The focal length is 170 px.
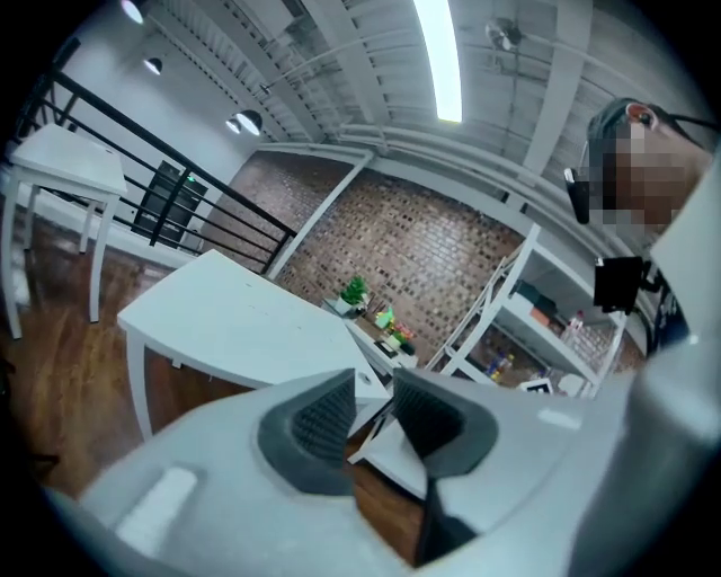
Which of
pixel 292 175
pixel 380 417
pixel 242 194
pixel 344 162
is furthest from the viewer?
pixel 242 194

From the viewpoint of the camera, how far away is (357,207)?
1.991 m

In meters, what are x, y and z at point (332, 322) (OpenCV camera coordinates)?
(-0.190, 0.213, 0.878)

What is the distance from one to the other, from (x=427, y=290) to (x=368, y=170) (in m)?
1.812

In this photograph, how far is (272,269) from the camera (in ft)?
6.957

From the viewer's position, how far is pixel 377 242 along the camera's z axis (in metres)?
1.787

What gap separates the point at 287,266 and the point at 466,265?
6.963ft

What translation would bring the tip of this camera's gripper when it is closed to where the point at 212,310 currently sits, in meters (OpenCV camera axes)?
(-0.414, 0.018, 0.235)

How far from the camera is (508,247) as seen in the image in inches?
51.89

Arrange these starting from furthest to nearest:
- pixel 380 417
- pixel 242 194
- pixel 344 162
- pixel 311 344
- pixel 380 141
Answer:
pixel 242 194 > pixel 344 162 > pixel 380 141 > pixel 380 417 > pixel 311 344

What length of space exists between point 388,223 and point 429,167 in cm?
99.4

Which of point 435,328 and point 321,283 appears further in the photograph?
point 321,283

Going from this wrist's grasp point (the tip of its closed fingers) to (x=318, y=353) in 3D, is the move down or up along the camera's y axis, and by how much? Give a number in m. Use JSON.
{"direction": "down", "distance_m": 0.188}

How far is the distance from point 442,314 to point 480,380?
0.742m

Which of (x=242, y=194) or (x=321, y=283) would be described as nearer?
(x=321, y=283)

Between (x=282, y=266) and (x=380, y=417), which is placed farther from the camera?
(x=282, y=266)

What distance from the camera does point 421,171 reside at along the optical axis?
1795 mm

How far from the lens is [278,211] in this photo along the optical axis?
2.541 metres

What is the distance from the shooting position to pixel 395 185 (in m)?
1.888

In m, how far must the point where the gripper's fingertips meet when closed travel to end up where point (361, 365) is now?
0.622

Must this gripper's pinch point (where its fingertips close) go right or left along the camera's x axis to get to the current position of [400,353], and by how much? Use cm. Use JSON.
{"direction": "right", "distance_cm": 23.2}

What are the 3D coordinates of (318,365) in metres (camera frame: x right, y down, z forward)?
(-0.155, 0.256, 0.479)

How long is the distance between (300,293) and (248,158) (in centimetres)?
529.0

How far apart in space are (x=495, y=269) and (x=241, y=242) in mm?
3859

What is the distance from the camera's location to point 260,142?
3764mm

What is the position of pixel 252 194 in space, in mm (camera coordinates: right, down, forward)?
(-2580, -1984, 3087)

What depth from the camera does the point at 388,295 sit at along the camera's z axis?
63.67 inches
